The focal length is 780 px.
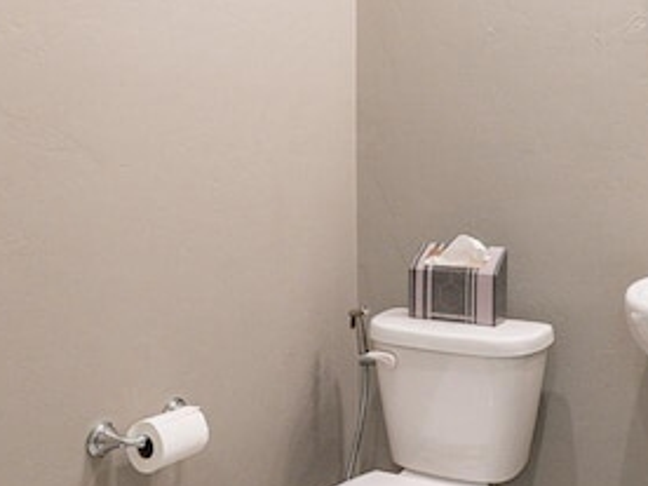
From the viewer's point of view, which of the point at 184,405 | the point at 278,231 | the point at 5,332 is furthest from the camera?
the point at 278,231

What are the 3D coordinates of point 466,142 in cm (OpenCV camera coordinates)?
(38, -27, 202)

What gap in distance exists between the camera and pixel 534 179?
1.92 m

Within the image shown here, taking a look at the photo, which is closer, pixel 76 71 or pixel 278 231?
pixel 76 71

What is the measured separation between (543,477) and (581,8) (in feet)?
3.90

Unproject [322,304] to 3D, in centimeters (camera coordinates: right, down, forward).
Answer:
(0, 16, 212)

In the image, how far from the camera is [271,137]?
1893 millimetres

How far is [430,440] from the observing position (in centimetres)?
184

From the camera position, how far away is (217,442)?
1.81 meters

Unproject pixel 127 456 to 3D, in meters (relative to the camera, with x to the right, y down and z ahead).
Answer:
(-0.36, 0.40, 1.57)

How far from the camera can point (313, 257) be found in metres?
2.07

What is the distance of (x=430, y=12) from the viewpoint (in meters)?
2.04

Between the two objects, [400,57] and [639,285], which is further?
[400,57]

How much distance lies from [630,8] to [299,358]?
46.9 inches

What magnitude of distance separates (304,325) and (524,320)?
563 millimetres

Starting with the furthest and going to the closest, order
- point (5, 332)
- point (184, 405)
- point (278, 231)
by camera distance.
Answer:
1. point (278, 231)
2. point (184, 405)
3. point (5, 332)

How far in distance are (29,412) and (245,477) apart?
0.62 metres

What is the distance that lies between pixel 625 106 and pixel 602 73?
0.33 ft

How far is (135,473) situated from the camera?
5.30 feet

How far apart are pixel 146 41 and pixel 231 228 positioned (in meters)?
0.46

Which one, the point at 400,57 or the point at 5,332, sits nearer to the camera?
the point at 5,332

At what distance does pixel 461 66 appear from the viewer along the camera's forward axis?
200cm

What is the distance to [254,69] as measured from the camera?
183cm
